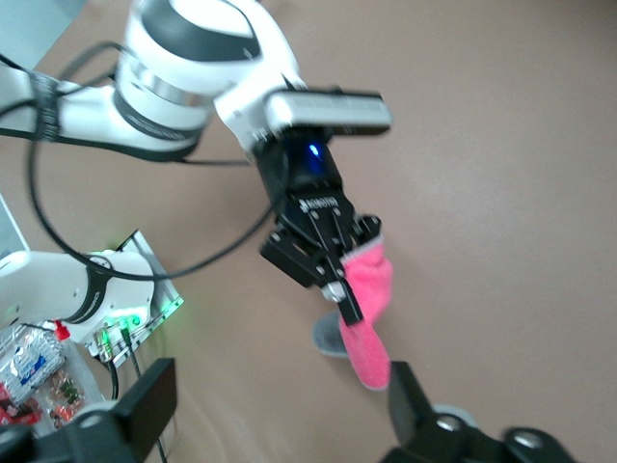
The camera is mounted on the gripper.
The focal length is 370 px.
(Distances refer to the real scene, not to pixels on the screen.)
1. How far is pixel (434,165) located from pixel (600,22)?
about 321 millimetres
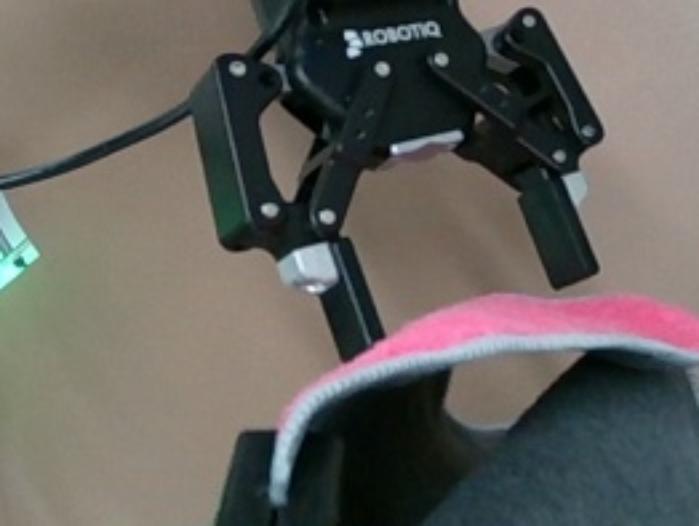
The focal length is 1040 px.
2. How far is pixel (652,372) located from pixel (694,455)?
about 17 millimetres
